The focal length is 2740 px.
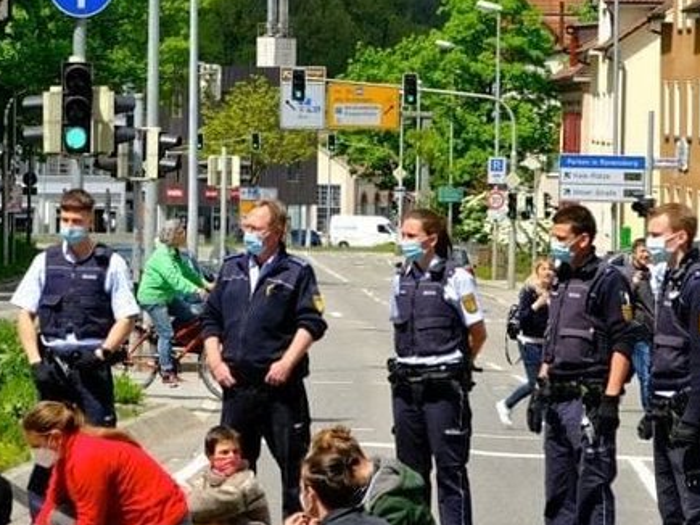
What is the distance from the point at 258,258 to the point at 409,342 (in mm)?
1113

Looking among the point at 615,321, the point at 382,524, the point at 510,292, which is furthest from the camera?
the point at 510,292

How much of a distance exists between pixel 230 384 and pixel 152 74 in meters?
24.9

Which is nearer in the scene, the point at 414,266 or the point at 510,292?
the point at 414,266

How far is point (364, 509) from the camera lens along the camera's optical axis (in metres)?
11.5

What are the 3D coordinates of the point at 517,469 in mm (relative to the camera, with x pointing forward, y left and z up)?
(22379, -1353, -1678)

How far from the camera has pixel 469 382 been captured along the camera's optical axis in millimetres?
14074

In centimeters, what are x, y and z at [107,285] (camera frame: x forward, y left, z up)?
(1557, 139, -13)

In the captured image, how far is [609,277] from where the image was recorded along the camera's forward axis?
13279mm

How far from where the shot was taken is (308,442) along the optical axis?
48.2 ft

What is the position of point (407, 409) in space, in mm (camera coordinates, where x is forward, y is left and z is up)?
(13863, -291, -742)

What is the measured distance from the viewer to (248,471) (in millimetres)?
13578

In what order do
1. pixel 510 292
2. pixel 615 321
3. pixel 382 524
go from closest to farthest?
pixel 382 524, pixel 615 321, pixel 510 292

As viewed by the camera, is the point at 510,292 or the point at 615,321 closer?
the point at 615,321

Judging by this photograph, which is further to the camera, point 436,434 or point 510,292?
point 510,292

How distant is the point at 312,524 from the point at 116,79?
216ft

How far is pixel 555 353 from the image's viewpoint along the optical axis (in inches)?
527

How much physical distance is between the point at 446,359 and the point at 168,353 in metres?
17.8

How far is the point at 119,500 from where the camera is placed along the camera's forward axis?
1224 centimetres

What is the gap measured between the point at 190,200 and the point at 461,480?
105 feet

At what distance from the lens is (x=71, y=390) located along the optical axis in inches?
615

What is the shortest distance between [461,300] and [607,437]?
46.8 inches

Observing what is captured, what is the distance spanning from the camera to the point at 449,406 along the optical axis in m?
13.8
